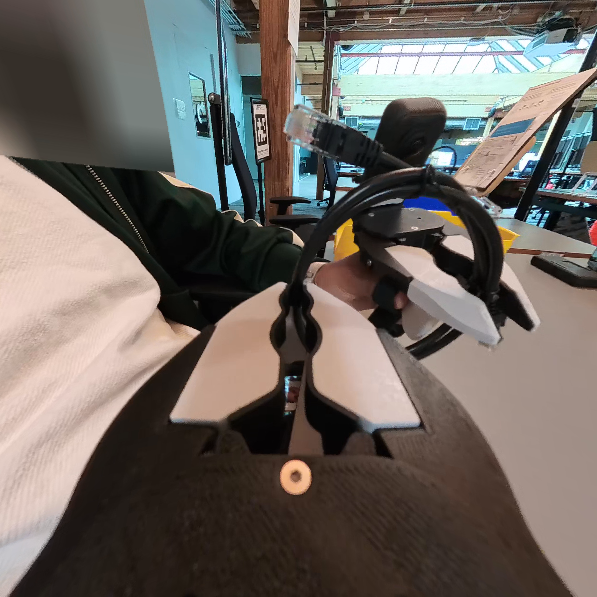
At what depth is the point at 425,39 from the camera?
14.974 ft

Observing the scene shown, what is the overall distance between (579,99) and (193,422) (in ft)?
6.089

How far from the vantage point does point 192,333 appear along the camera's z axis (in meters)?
0.309

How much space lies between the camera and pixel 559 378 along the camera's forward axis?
28.5cm

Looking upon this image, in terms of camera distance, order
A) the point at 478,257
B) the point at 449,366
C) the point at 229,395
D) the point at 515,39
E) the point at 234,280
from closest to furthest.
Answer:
the point at 229,395, the point at 478,257, the point at 449,366, the point at 234,280, the point at 515,39

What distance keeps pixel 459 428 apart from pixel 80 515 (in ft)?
0.272

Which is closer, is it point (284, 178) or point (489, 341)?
point (489, 341)

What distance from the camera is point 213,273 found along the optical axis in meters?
0.396

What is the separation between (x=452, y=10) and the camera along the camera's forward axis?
4.178m

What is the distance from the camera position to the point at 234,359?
82 millimetres

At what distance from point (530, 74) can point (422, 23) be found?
2221 mm

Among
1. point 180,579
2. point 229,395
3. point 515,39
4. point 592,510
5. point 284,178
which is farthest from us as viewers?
point 515,39

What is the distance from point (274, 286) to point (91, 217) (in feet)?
0.755

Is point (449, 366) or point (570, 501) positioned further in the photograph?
point (449, 366)

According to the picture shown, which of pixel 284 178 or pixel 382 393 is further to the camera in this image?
pixel 284 178

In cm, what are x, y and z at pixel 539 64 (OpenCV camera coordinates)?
(425.0, -412.6, 458.4)

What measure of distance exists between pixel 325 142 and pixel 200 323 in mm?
315

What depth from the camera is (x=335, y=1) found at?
4.211 metres

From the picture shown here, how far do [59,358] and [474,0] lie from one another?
21.090 ft

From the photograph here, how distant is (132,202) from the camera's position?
311 millimetres

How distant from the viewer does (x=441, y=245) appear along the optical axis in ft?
0.637

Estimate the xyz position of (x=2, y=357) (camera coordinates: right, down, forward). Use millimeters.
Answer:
(-161, 32, 138)

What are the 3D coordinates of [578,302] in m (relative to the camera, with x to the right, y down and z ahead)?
(0.483, 0.007, 0.447)
